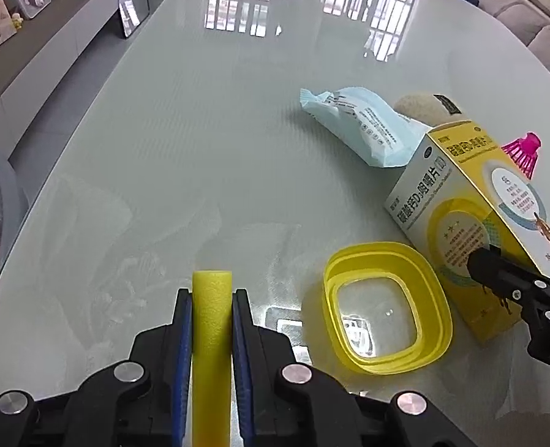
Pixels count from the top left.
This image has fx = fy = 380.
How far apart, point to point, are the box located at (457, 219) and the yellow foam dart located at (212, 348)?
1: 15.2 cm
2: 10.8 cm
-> 1: 15.2 cm
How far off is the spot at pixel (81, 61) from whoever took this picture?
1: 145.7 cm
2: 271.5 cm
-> 1: 145.7 cm
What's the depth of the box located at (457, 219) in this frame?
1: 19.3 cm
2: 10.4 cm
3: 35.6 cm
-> 1: 19.3 cm
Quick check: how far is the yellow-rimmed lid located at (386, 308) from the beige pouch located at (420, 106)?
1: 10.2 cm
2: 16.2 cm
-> 2: 16.2 cm
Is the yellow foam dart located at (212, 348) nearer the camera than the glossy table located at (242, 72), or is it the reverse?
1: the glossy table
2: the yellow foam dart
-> 2: the yellow foam dart
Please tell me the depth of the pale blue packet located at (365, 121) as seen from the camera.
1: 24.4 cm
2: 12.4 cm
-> 1: 24.4 cm
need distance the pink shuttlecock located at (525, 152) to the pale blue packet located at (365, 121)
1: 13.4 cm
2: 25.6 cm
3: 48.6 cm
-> 1: 13.4 cm
